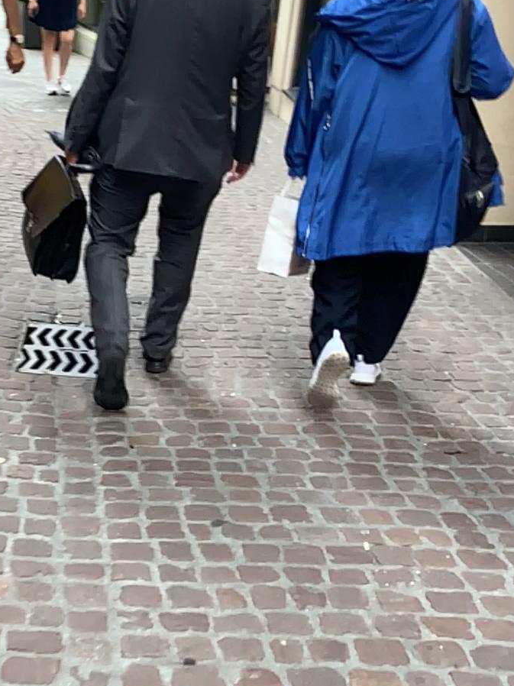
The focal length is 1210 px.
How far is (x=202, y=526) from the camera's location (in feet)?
10.1

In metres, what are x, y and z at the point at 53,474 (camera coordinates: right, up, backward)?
(-0.55, -0.36, -3.26)

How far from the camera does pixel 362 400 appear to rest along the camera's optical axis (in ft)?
13.3

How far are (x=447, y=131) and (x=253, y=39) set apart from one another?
25.9 inches

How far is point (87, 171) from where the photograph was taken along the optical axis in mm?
3723

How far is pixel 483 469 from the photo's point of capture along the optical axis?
360 centimetres

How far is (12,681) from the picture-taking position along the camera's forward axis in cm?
231

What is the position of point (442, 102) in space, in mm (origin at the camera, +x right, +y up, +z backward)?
(562, 730, -3725)

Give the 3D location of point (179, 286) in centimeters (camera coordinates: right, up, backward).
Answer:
(-26, 19, -398)

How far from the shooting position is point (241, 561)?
2915 millimetres

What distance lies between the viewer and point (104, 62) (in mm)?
3615

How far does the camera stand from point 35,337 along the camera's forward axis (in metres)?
4.14

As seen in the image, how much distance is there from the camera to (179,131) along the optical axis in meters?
3.63
